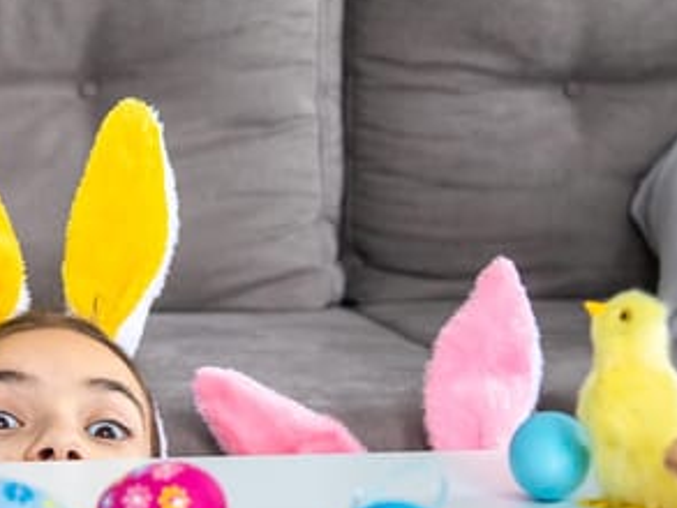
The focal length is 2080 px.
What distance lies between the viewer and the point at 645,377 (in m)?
1.03

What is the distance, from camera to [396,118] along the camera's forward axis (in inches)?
95.5

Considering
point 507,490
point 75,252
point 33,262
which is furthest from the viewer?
point 33,262

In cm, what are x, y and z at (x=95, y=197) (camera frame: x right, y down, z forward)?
(-21, -5, 177)

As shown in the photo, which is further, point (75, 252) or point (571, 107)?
point (571, 107)

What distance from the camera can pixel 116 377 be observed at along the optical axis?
1.43 meters

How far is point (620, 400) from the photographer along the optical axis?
1030mm

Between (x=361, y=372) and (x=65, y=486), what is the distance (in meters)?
0.83

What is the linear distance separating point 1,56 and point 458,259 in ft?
1.87

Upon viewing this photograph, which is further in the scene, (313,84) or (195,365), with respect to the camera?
(313,84)

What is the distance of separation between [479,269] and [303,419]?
767 millimetres

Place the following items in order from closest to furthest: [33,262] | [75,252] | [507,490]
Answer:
[507,490] < [75,252] < [33,262]

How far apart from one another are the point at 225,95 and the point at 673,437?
138 centimetres

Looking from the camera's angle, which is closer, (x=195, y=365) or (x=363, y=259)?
(x=195, y=365)

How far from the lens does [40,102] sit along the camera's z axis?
229 cm

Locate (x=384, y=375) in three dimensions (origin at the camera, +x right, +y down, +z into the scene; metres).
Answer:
(0.04, 0.11, 1.90)

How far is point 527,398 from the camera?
67.2 inches

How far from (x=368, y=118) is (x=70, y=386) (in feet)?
3.61

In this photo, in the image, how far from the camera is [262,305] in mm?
2338

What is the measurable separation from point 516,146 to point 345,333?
38 centimetres

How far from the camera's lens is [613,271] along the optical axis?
7.89 feet

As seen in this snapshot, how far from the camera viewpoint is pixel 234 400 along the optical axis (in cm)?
170

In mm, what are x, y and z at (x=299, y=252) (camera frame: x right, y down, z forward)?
(-44, -1, 2354)
